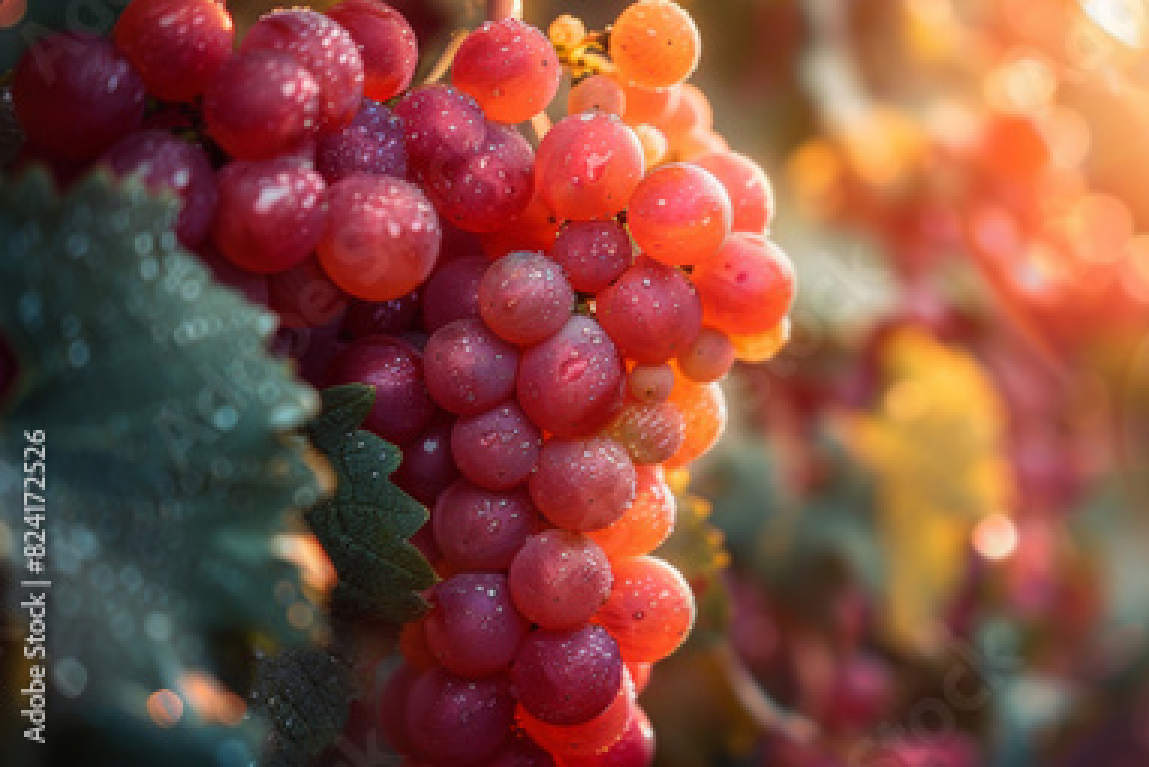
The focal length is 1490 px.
**The pink grape at pixel column 76, row 97 — how wide is it in reality?**
0.6 inches

